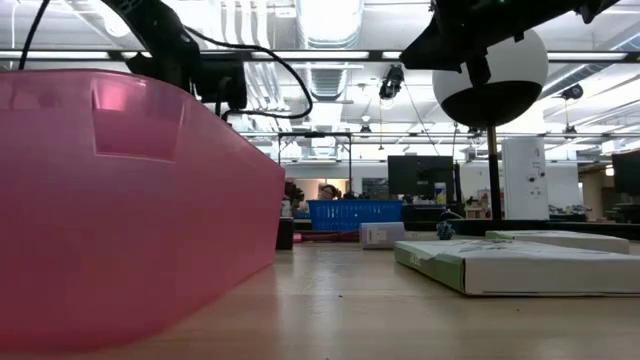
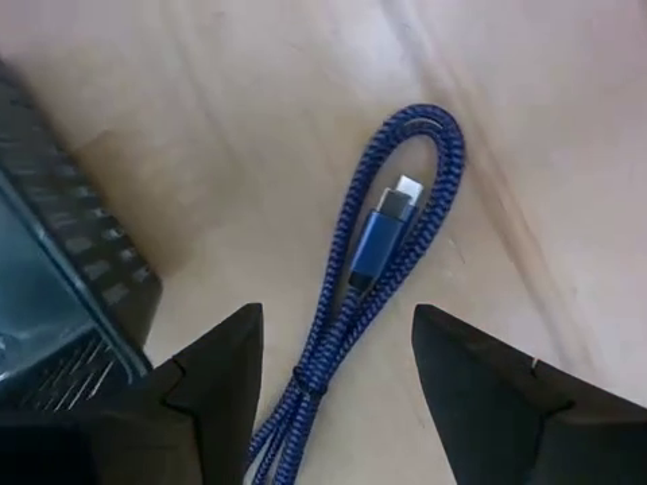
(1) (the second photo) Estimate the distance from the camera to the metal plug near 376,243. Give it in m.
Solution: 0.126m
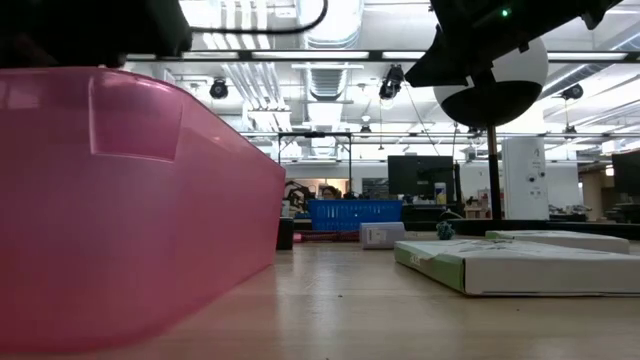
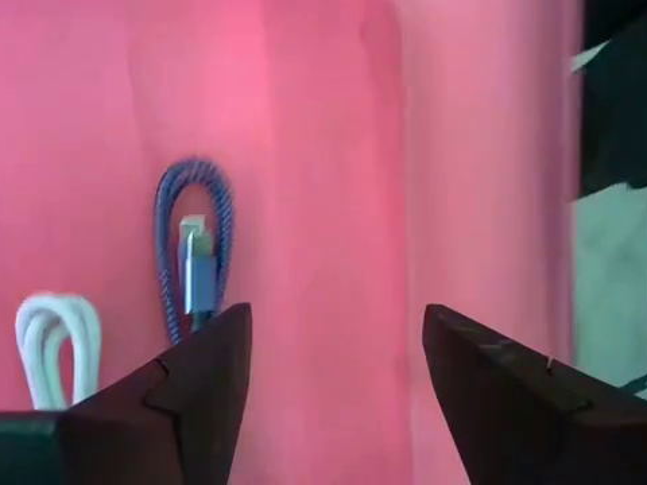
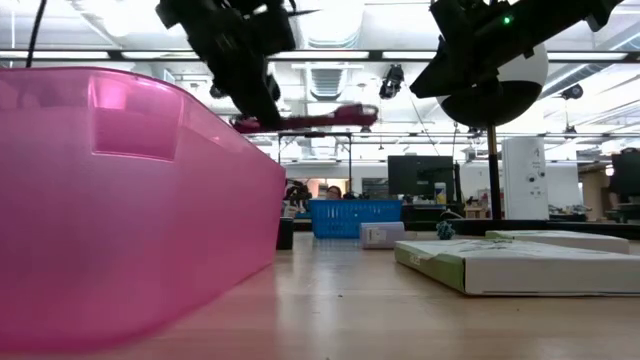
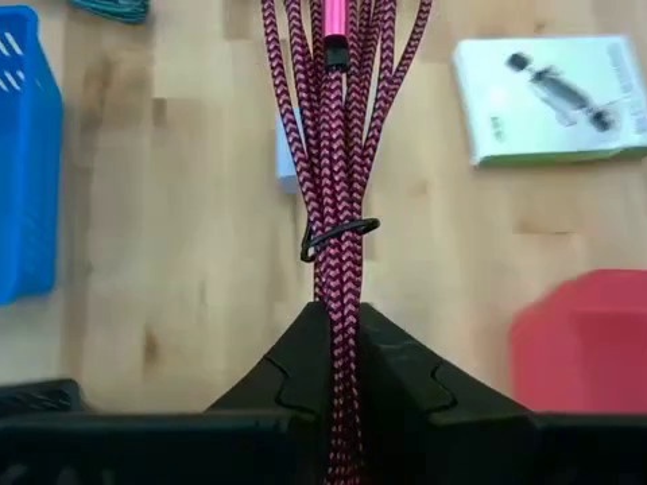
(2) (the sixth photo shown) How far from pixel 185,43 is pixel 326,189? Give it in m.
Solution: 0.235m
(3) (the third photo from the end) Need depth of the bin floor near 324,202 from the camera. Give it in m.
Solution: 0.171m
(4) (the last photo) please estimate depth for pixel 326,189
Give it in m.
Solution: 0.101m
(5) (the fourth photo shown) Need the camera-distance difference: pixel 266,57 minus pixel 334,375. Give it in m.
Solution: -0.024m
